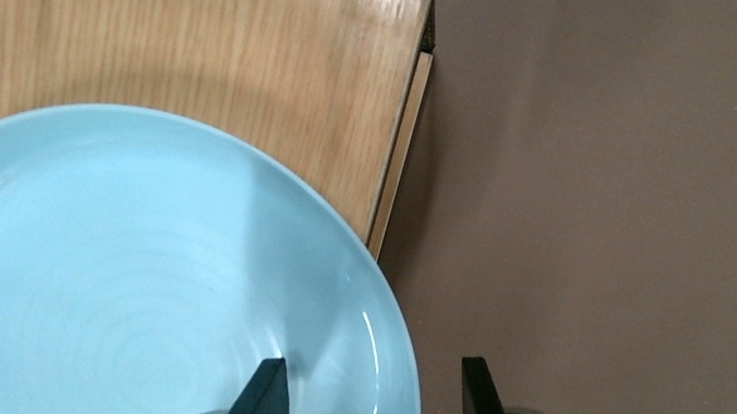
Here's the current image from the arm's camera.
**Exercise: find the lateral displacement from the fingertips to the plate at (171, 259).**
It comes to 6.7 cm to the left.

